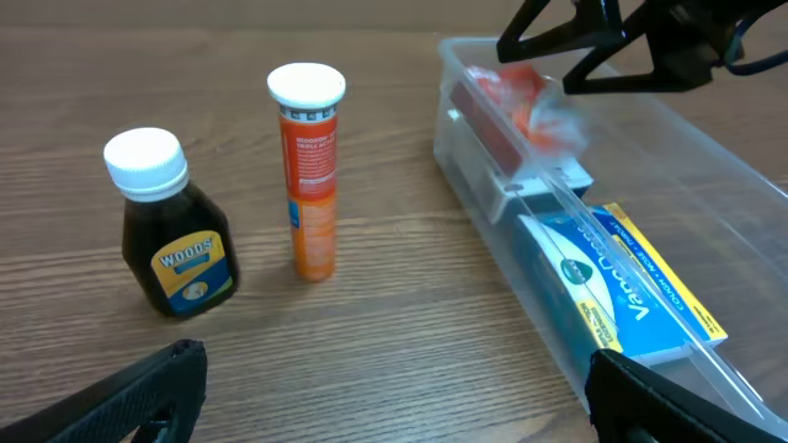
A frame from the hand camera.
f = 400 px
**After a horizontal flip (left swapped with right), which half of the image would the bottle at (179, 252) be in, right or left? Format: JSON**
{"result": "right"}

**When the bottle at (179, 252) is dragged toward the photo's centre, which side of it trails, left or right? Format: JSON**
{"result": "left"}

